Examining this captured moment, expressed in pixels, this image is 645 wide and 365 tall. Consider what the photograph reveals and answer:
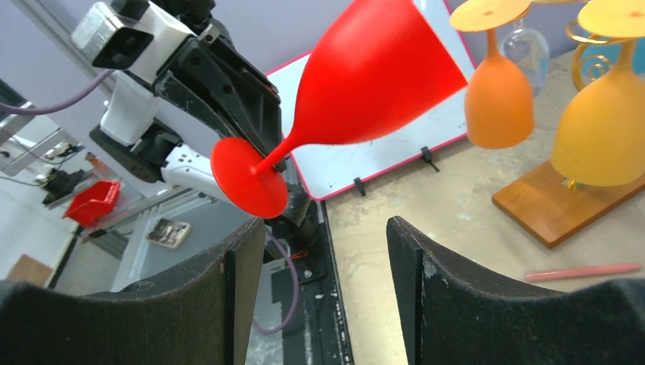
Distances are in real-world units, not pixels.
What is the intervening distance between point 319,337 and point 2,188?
2.979 metres

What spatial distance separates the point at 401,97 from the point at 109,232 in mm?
1325

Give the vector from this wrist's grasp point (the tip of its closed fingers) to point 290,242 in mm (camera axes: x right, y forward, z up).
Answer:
(-71, 491, -91)

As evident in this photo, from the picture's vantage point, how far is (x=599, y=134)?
0.306 metres

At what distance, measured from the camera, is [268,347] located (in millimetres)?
564

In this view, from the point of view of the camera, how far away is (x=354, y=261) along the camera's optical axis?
618 mm

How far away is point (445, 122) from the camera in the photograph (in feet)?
2.193

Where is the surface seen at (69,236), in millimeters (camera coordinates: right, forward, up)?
(-2165, 2727, -403)

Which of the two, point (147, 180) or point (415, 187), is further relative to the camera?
point (415, 187)

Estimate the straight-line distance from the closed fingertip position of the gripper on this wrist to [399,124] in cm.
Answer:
8.9

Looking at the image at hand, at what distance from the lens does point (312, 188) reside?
2.344 feet

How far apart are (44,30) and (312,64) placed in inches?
26.52

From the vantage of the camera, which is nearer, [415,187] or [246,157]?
[246,157]

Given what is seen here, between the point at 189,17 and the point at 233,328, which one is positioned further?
the point at 189,17

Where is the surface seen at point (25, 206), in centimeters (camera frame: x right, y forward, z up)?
(-229.6, 247.1, -14.1)

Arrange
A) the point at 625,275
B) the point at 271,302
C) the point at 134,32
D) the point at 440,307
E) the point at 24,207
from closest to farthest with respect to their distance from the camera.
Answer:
the point at 440,307
the point at 134,32
the point at 625,275
the point at 271,302
the point at 24,207

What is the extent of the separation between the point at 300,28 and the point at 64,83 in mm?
588

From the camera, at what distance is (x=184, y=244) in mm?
839

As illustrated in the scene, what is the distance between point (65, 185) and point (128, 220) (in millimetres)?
549

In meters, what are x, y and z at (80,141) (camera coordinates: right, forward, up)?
(-0.688, 0.904, 0.128)

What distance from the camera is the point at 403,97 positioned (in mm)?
186

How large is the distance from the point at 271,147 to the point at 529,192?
458 mm

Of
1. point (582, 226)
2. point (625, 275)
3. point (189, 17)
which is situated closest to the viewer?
point (189, 17)

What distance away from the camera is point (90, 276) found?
230.0cm

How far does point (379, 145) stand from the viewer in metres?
0.688

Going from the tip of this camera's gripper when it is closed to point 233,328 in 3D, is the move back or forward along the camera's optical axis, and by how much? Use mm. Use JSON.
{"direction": "back", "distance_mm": 50}

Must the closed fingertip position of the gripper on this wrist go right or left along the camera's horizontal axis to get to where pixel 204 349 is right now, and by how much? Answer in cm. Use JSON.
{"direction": "left", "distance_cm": 2.7}
